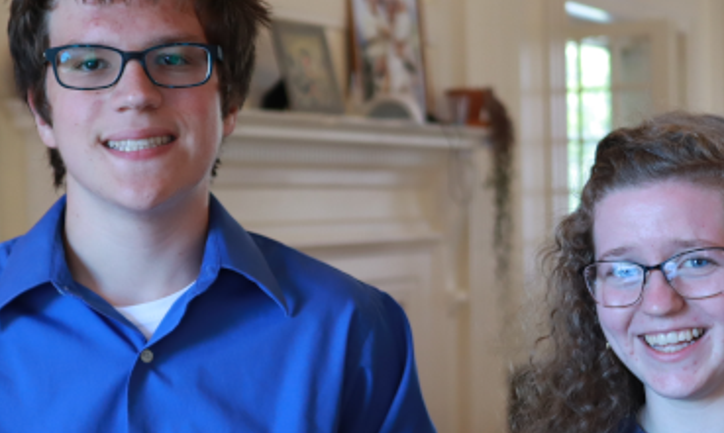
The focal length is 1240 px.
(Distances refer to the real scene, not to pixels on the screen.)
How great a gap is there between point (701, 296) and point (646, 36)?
578 centimetres

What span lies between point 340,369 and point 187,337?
0.56ft

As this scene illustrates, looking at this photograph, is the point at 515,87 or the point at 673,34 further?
the point at 673,34

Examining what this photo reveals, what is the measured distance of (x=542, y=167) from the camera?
5982mm

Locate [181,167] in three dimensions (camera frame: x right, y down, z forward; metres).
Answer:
(-0.19, -0.05, 1.28)

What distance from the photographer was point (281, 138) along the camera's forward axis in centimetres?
381

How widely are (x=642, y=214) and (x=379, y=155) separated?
3077mm

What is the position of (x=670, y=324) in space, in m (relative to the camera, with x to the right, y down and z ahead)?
(0.33, 0.12, 1.32)

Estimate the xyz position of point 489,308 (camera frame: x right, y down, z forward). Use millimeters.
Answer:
(533, 387, 5176)

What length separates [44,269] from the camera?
131cm

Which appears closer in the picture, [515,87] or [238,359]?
[238,359]

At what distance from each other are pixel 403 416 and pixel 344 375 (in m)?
0.09

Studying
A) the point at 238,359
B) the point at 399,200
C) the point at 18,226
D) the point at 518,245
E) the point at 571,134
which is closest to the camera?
the point at 238,359

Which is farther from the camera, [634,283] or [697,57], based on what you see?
[697,57]

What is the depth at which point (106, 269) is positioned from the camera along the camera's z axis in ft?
4.44

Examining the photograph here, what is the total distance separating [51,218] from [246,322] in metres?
0.25

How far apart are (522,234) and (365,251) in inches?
57.5

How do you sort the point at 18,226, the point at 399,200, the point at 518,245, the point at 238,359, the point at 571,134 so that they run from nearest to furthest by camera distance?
the point at 238,359
the point at 18,226
the point at 399,200
the point at 518,245
the point at 571,134

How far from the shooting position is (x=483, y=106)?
4.86m

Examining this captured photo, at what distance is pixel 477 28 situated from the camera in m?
5.00

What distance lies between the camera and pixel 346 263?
169 inches

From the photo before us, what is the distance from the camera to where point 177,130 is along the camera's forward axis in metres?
1.28

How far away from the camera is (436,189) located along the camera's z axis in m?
4.87
